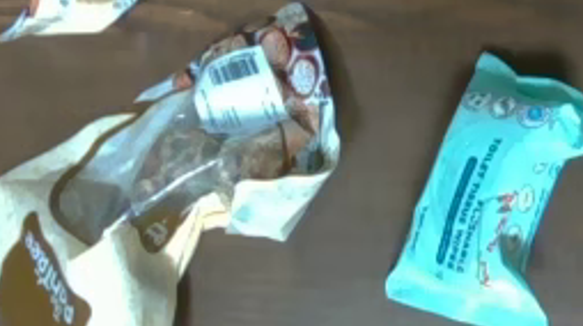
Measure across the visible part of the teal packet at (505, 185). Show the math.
Physical span ≈ 11.3 cm
Endpoints: (461, 320), (542, 78)
Span in the image = √((542 − 461)² + (320 − 78)²) = 255 px
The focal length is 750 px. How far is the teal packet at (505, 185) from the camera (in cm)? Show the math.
Depth = focal length × physical span ÷ span in the image = 750 × 11.3 ÷ 255 = 33.2 cm
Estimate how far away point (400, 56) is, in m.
0.379
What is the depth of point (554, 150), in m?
0.318
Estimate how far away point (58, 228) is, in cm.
35.5
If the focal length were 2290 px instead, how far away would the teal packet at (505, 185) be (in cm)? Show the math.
Depth = focal length × physical span ÷ span in the image = 2290 × 11.3 ÷ 255 = 101.5 cm
